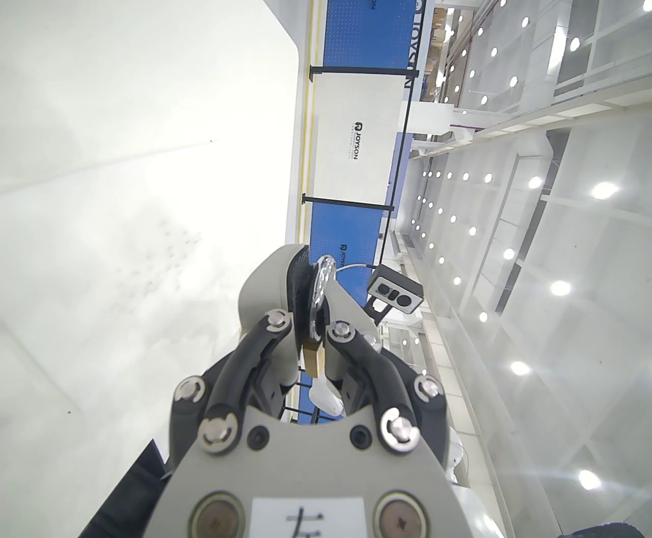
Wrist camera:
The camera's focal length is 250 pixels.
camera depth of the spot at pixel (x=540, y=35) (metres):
4.0
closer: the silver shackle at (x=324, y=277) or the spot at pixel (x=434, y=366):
silver shackle at (x=324, y=277)
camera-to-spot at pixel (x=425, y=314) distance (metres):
6.8
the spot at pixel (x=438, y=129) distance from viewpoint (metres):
5.5
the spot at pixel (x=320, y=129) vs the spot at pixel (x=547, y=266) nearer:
spot at pixel (x=320, y=129)
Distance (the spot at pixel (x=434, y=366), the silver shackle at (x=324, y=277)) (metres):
6.8
